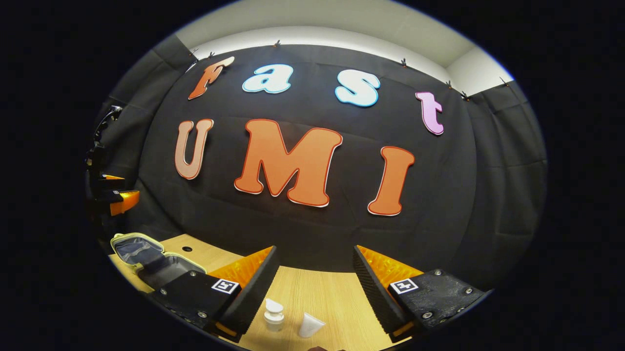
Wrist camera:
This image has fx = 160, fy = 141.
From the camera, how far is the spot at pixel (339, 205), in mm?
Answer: 552
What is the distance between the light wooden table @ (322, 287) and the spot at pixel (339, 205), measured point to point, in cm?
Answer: 39.1
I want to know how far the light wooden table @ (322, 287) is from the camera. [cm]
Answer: 48.0
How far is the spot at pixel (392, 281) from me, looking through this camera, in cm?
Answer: 7.0
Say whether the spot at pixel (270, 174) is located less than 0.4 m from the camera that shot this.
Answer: no
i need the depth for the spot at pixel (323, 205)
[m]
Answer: 0.546
